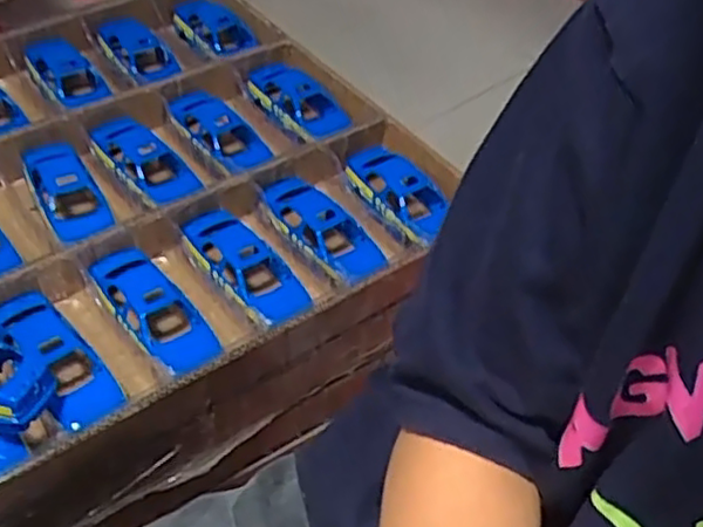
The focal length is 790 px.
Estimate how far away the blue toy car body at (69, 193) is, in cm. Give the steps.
Opposite edges: (40, 145), (90, 236)
Physical size ≈ 8.5 cm
Apparent size = √((90 - 40)² + (236 - 145)²) = 104 px
Distance from the camera = focal length × physical size / apparent size = 790 × 8.5 / 104 = 64.6 cm
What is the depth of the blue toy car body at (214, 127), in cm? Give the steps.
Opposite edges: (179, 96), (258, 166)
Physical size ≈ 9.6 cm
Apparent size = √((258 - 179)² + (166 - 96)²) = 106 px
Distance from the camera = focal length × physical size / apparent size = 790 × 9.6 / 106 = 71.5 cm
